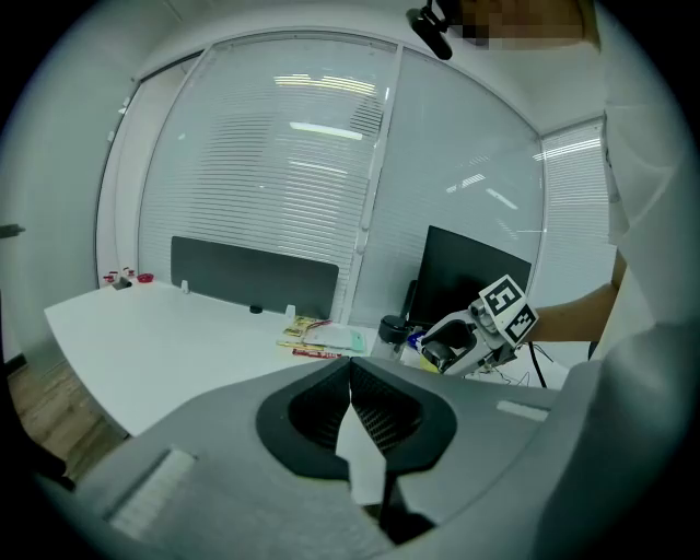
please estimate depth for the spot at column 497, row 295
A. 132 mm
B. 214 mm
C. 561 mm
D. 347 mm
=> B
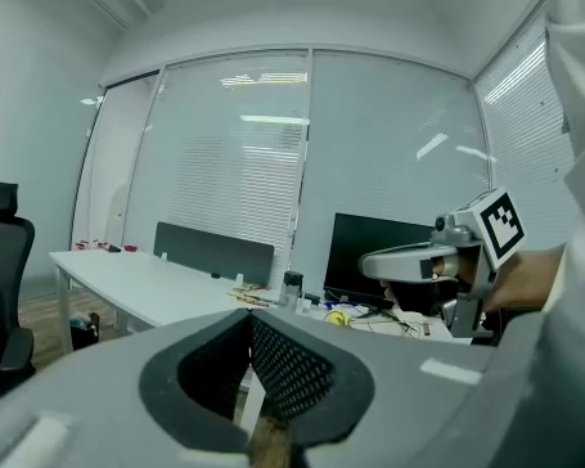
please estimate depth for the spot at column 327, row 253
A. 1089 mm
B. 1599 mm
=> A
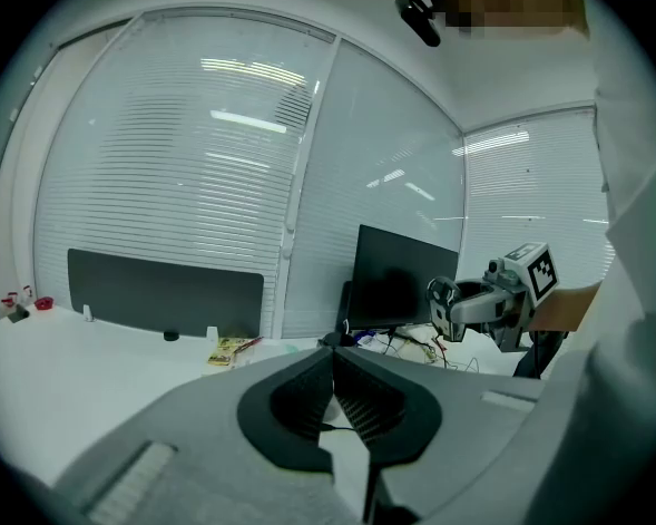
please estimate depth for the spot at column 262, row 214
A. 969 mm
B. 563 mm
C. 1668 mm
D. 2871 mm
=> B
